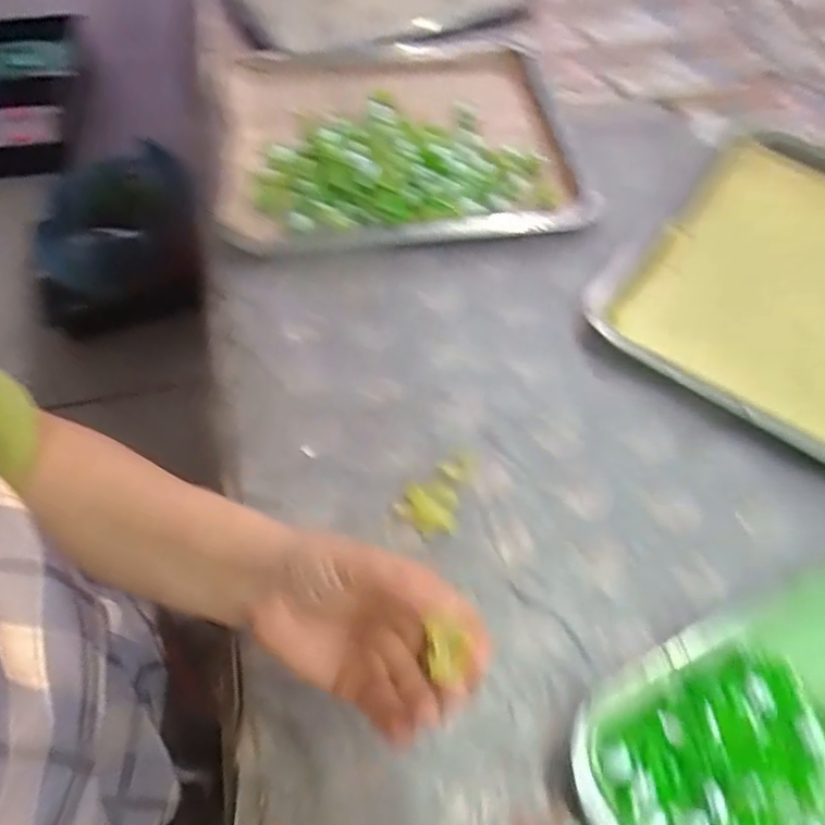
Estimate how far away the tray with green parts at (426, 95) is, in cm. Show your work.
Endpoints: (217, 221), (603, 199)
Real span ≈ 35.4 cm
Apparent span = √((603 - 217)² + (221 - 199)²) = 387 px
Focal length ≈ 670 px
Depth = focal length × real span / apparent span = 670 × 35.4 / 387 = 61.3 cm
